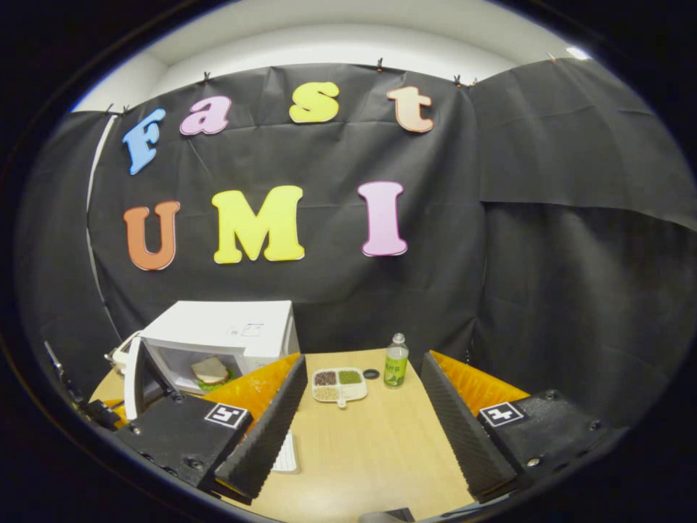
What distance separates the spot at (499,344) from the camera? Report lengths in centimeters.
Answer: 72.4 cm
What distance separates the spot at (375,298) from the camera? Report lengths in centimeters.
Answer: 87.1 cm
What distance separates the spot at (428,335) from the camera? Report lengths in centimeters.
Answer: 90.4 cm
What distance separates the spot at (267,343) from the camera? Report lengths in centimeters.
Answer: 45.4 cm
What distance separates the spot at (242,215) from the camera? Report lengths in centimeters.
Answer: 78.4 cm
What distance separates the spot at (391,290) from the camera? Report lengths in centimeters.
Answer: 87.1 cm
